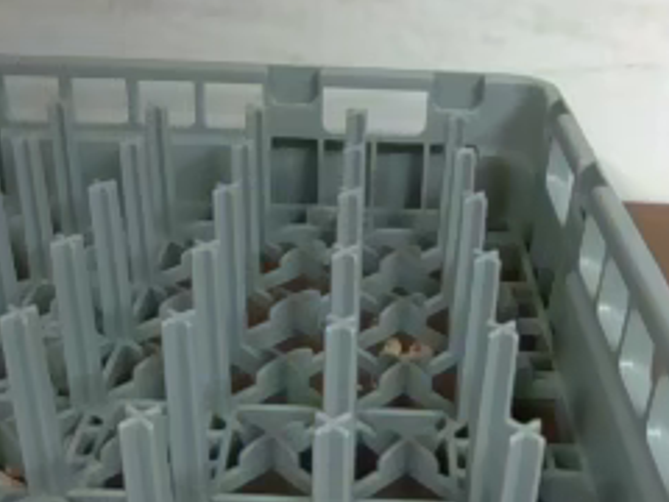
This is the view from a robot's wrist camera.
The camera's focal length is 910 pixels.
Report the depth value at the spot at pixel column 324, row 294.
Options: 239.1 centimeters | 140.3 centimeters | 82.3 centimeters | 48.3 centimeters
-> 48.3 centimeters
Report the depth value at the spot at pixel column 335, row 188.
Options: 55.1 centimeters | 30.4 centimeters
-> 55.1 centimeters
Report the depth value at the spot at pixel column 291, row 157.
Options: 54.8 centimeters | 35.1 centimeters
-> 54.8 centimeters
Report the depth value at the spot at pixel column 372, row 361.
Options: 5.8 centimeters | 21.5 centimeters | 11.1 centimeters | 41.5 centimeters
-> 41.5 centimeters
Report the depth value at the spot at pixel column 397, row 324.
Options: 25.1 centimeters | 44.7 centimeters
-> 44.7 centimeters
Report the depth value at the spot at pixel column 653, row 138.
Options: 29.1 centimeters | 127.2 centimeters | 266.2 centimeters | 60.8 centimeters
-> 60.8 centimeters
